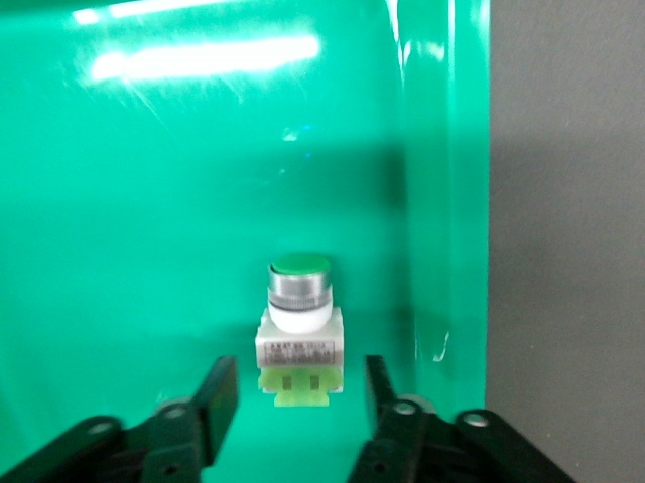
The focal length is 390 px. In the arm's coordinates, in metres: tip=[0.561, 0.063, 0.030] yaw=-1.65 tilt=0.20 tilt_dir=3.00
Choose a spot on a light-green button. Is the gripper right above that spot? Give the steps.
Light-green button: at (297, 320)
Going straight down, the gripper lands at: (302, 382)
Offset right in the picture ≈ 0.000 m
Offset up in the picture ≈ 0.029 m
Picture right, in the arm's axes = (cos(yaw), sin(yaw)) = (cos(-1.65), sin(-1.65)) = (-0.079, -0.997)
Picture up, in the arm's axes = (-sin(yaw), cos(yaw)) = (0.997, -0.079)
Move = offset right × picture right + offset up × picture up = 0.000 × (-0.079, -0.997) + 0.029 × (0.997, -0.079) = (0.029, -0.002) m
New position = tip + move = (0.561, 0.063) + (0.029, -0.002) = (0.590, 0.061) m
Distance to move = √(0.029² + (-0.002)²) = 0.029 m
Lined up (within 0.02 m)? 0.029 ≥ 0.02, so no
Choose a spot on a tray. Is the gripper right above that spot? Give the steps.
Tray: at (151, 200)
Going straight down, the gripper lands at: (302, 382)
Offset right in the picture ≈ -0.065 m
Offset up in the picture ≈ 0.078 m
Picture right, in the arm's axes = (cos(yaw), sin(yaw)) = (cos(-1.65), sin(-1.65)) = (-0.079, -0.997)
Picture up, in the arm's axes = (-sin(yaw), cos(yaw)) = (0.997, -0.079)
Move = offset right × picture right + offset up × picture up = -0.065 × (-0.079, -0.997) + 0.078 × (0.997, -0.079) = (0.083, 0.059) m
New position = tip + move = (0.561, 0.063) + (0.083, 0.059) = (0.644, 0.122) m
Distance to move = √(0.083² + 0.059²) = 0.102 m
Lined up (within 0.02 m)? 0.102 ≥ 0.02, so no
